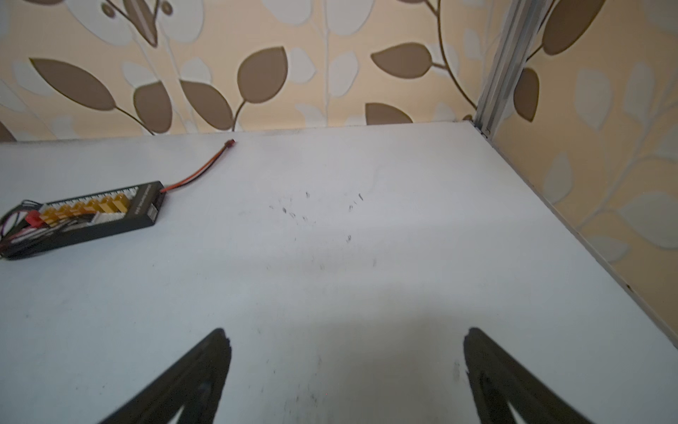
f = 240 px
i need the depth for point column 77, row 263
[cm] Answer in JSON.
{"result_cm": 24.9}
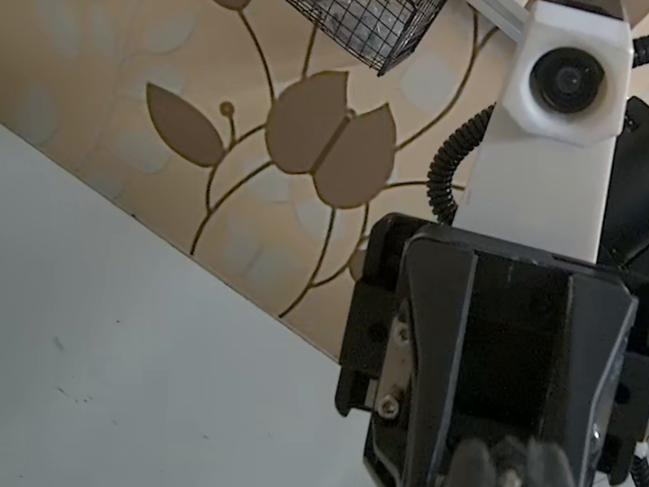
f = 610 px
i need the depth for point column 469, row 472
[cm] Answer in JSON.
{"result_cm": 8.9}
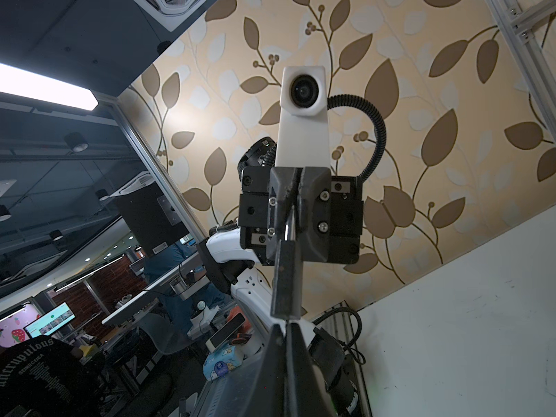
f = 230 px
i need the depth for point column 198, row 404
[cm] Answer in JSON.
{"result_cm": 80.1}
